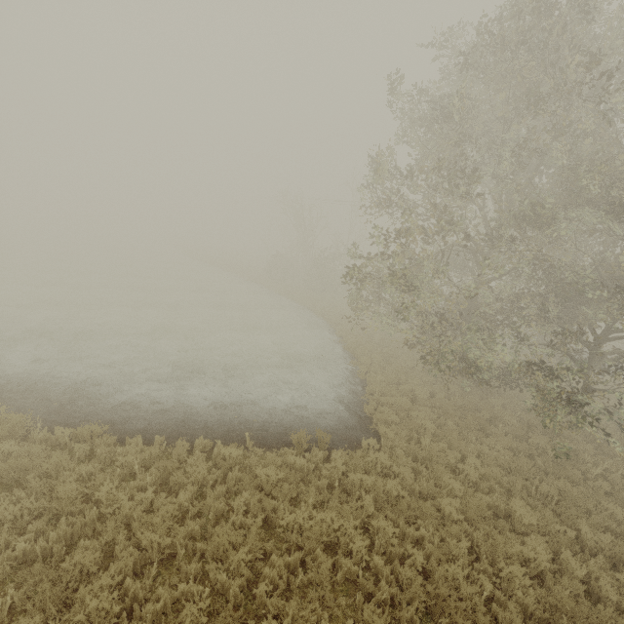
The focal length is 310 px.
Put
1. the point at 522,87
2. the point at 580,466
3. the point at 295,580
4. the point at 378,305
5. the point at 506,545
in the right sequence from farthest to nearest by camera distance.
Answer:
the point at 378,305
the point at 580,466
the point at 522,87
the point at 506,545
the point at 295,580

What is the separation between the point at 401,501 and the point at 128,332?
14964 mm

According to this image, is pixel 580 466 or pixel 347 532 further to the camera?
pixel 580 466

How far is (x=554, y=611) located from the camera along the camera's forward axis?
220 inches

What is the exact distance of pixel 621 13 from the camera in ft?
31.7

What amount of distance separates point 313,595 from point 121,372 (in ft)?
33.8

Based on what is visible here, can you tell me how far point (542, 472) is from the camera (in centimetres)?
938

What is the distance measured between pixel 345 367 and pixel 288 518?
400 inches

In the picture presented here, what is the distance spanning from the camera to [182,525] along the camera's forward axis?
20.7 ft

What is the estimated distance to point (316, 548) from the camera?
20.0 feet

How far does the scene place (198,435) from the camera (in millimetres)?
9031

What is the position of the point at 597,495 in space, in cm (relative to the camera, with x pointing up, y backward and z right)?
(-512, -870, 795)

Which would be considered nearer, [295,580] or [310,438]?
[295,580]

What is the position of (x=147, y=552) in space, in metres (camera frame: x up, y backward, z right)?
(-4.39, -5.70, -3.00)

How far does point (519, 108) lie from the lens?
10.2m

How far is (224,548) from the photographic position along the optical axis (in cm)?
559

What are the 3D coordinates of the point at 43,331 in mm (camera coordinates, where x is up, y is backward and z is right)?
(-919, -14344, -12349)

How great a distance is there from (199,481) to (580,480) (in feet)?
36.5

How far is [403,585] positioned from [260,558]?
2.73m

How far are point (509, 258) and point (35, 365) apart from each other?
55.5ft

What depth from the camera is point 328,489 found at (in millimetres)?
7852

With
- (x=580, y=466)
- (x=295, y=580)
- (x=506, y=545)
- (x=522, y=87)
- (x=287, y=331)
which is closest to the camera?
(x=295, y=580)

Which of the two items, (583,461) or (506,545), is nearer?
(506,545)
